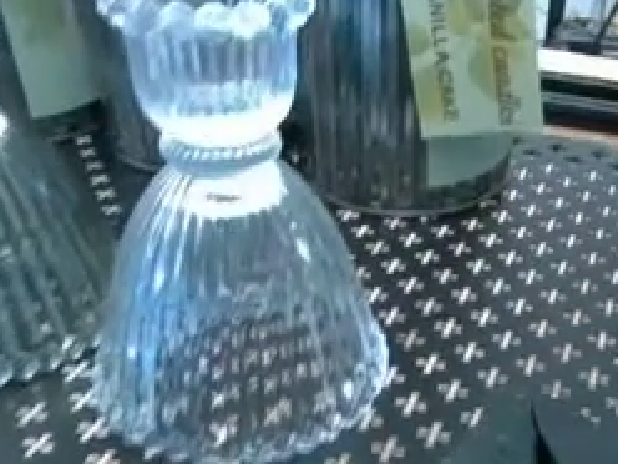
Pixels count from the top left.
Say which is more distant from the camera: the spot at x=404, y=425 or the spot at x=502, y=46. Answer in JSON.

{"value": "spot at x=502, y=46"}

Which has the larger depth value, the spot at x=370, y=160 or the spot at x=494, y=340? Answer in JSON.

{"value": "spot at x=370, y=160"}

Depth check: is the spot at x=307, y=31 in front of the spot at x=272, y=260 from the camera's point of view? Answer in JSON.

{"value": false}

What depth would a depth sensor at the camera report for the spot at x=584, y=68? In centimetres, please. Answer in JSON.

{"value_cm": 69.1}

